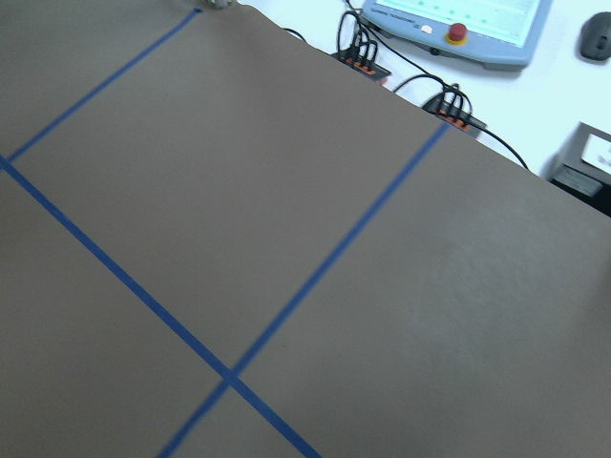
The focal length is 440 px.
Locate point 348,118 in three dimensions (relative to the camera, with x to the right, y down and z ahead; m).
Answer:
(0.056, -0.142, 0.575)

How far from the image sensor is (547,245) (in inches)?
19.26

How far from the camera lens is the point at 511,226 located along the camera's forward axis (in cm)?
50.0

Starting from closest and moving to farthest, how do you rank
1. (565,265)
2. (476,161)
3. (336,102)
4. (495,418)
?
1. (495,418)
2. (565,265)
3. (476,161)
4. (336,102)

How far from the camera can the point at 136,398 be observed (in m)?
0.429

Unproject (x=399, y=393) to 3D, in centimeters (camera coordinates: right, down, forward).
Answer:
(9.1, 16.1, 42.5)

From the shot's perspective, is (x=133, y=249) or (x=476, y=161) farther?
(x=476, y=161)

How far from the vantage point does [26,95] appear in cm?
60.5

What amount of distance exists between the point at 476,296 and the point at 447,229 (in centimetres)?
8.1

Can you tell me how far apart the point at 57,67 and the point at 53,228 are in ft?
0.868

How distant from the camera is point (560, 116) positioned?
2.245 ft

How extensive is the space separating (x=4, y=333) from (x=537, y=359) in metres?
0.547

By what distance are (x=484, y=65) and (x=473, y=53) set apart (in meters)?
0.034

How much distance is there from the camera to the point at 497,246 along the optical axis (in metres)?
0.490

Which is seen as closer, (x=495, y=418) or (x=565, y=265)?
(x=495, y=418)

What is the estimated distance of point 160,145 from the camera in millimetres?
563

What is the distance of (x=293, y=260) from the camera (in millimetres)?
490

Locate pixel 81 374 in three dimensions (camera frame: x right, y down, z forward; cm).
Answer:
(-22.4, 14.8, 44.0)

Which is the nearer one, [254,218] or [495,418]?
[495,418]

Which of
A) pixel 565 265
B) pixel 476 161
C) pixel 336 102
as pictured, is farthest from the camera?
pixel 336 102

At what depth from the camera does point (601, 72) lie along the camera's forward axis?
72.3 centimetres

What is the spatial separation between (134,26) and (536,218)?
619mm

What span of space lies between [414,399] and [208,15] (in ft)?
1.967
